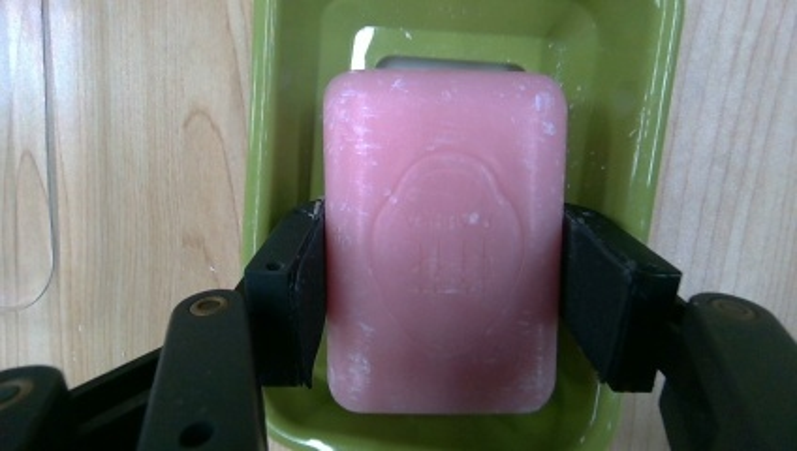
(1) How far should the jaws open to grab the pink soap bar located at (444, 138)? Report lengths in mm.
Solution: About 45 mm across.
